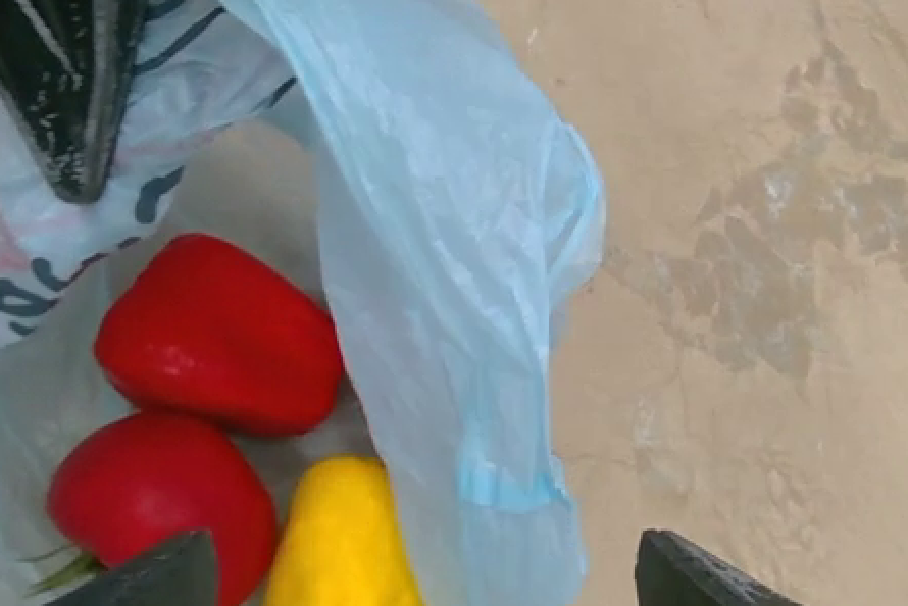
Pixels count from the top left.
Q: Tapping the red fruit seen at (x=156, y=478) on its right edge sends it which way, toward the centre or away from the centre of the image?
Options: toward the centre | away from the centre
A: away from the centre
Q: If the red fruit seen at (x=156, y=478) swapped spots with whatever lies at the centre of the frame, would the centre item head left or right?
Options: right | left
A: left
